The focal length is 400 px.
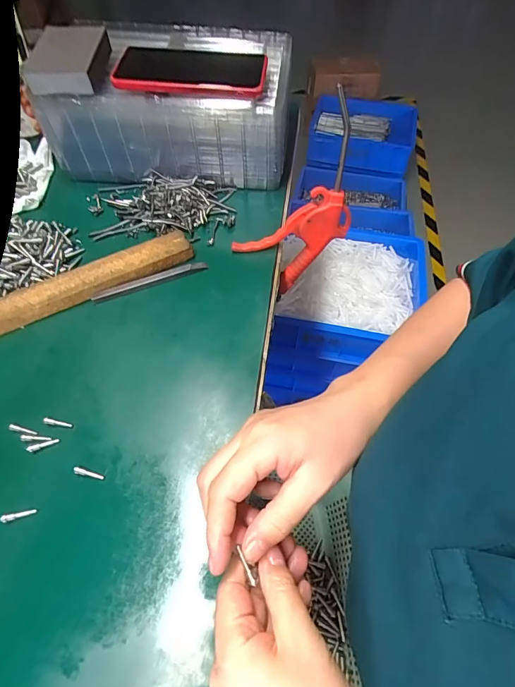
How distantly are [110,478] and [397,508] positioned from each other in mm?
223

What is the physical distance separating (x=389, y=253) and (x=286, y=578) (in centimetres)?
81.5

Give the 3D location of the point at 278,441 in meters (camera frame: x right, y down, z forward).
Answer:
(0.012, 0.057, 0.232)

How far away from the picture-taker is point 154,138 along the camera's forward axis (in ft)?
1.437

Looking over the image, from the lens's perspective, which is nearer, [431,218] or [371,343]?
[371,343]

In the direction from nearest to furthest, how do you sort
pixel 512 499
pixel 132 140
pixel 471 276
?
1. pixel 512 499
2. pixel 471 276
3. pixel 132 140

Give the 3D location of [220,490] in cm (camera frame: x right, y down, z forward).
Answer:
(-2.1, 8.3, 22.5)

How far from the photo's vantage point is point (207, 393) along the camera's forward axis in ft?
1.158

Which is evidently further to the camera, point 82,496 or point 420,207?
point 420,207

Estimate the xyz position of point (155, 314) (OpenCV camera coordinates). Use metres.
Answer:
(-0.102, -0.029, 0.395)

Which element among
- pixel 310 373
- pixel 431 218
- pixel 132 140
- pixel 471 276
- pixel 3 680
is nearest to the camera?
pixel 3 680

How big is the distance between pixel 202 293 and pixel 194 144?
17.2 centimetres

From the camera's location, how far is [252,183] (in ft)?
1.578

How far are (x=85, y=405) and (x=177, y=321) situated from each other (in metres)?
0.114

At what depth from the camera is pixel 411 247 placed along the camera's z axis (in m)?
0.916

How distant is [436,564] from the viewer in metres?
0.172

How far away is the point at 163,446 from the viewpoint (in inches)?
12.93

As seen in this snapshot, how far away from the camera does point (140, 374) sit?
36.4 centimetres

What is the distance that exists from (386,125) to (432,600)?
1.674 meters

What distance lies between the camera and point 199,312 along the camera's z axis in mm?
400

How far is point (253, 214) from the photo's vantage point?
1.582ft

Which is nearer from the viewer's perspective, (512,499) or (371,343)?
(512,499)

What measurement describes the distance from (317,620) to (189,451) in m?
0.203
